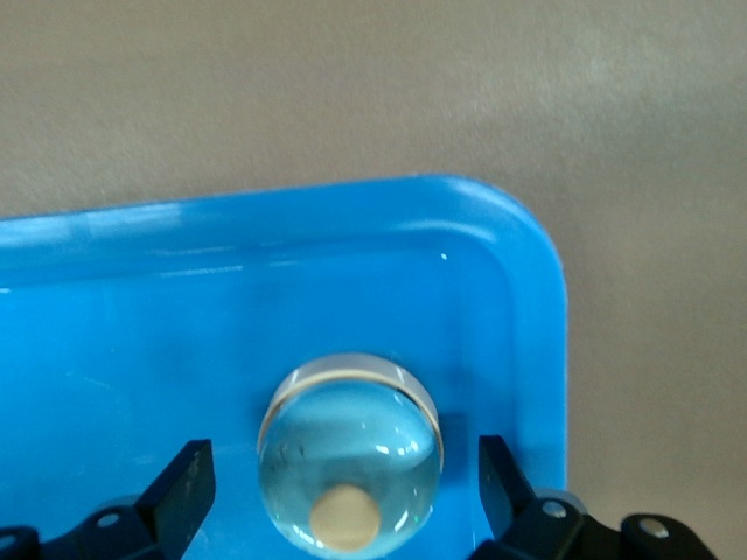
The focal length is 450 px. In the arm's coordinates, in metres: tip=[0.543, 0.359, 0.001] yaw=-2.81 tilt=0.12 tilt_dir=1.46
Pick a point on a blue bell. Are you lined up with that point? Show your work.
Blue bell: pixel (350, 454)
Where the gripper would land: (346, 446)
Offset right in the picture ≈ 0.005 m
Offset up in the picture ≈ 0.020 m
Picture right, in the arm's axes = (cos(yaw), sin(yaw)) = (cos(-2.81), sin(-2.81)) = (-0.946, -0.326)
Picture up, in the arm's axes = (-sin(yaw), cos(yaw)) = (0.326, -0.946)
Move = offset right × picture right + offset up × picture up = 0.005 × (-0.946, -0.326) + 0.020 × (0.326, -0.946) = (0.002, -0.021) m
New position = tip + move = (0.543, 0.359) + (0.002, -0.021) = (0.545, 0.338) m
Distance to move = √(0.002² + (-0.021)²) = 0.021 m
Lined up (within 0.02 m)? 0.021 ≥ 0.02, so no
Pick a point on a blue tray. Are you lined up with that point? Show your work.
Blue tray: pixel (524, 303)
Where the gripper would land: (346, 446)
Offset right in the picture ≈ 0.052 m
Offset up in the picture ≈ 0.060 m
Picture right, in the arm's axes = (cos(yaw), sin(yaw)) = (cos(-2.81), sin(-2.81)) = (-0.946, -0.326)
Picture up, in the arm's axes = (-sin(yaw), cos(yaw)) = (0.326, -0.946)
Move = offset right × picture right + offset up × picture up = 0.052 × (-0.946, -0.326) + 0.060 × (0.326, -0.946) = (-0.030, -0.074) m
New position = tip + move = (0.543, 0.359) + (-0.030, -0.074) = (0.513, 0.285) m
Distance to move = √((-0.030)² + (-0.074)²) = 0.080 m
Lined up (within 0.02 m)? 0.080 ≥ 0.02, so no
